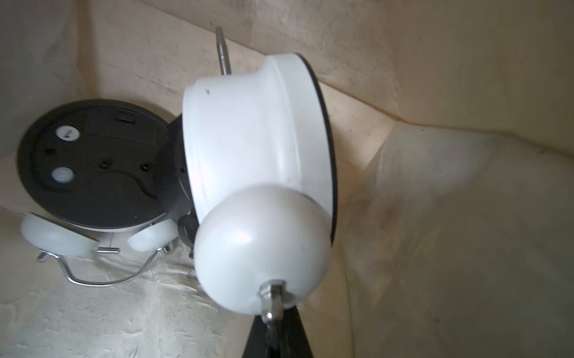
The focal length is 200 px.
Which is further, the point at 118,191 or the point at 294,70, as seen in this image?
the point at 118,191

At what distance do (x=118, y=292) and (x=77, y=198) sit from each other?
0.101 meters

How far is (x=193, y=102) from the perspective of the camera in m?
0.079

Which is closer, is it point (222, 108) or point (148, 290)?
point (222, 108)

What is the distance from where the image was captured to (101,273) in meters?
0.204

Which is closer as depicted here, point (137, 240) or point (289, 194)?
point (289, 194)

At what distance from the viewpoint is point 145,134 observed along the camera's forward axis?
0.193m

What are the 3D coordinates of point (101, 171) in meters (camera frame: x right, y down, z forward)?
(-0.150, -0.014, 0.169)

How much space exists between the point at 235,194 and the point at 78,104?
0.668ft

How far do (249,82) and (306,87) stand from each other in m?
0.024

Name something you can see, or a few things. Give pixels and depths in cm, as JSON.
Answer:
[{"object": "thin metal stem", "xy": [271, 294], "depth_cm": 6.7}]

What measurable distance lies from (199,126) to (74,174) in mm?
160

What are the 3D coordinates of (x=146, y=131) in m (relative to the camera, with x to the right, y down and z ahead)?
(-0.129, -0.052, 0.195)

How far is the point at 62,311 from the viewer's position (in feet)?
0.622

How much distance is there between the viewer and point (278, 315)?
6.6 centimetres

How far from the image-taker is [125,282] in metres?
0.206

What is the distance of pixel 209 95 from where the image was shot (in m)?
0.080

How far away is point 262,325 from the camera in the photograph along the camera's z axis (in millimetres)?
72
